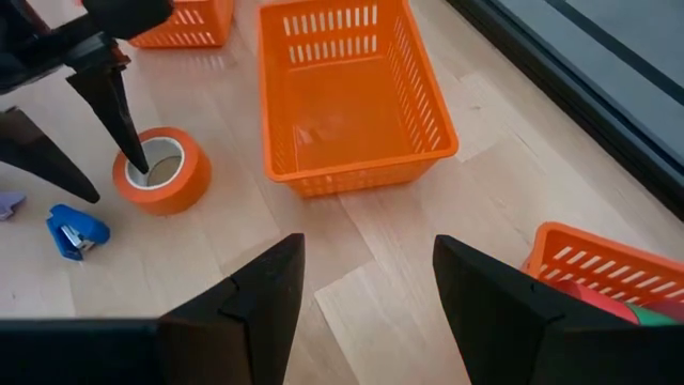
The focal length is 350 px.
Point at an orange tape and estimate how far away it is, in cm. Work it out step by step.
Pixel: (165, 198)
Edges: (130, 201), (196, 143)
Span in the image = √((196 - 130)² + (201 - 143)²) = 88 px
Physical span ≈ 5.8 cm
Distance from the camera = focal length · physical span / span in the image = 350 · 5.8 / 88 = 23.1 cm
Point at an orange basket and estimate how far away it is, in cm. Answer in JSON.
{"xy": [359, 133], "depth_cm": 27.4}
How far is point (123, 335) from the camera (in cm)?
3.4
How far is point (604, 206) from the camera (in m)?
0.241
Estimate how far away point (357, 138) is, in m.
0.272
